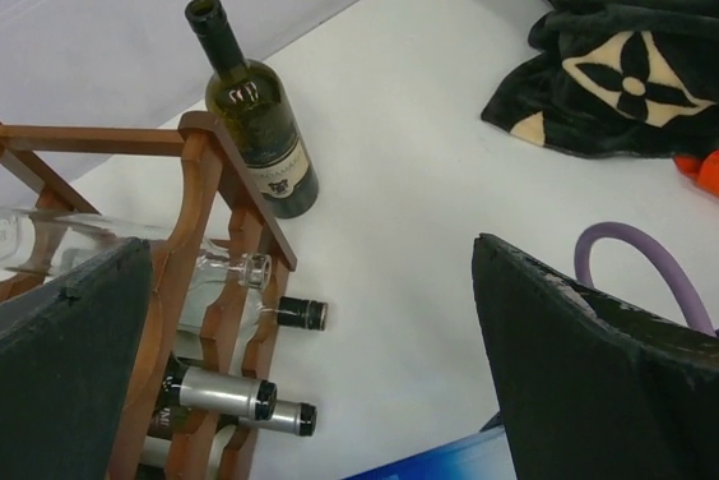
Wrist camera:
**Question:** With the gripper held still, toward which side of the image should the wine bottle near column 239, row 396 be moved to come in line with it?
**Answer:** Right.

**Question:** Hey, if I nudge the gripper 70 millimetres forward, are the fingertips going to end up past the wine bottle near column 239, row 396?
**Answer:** Yep.

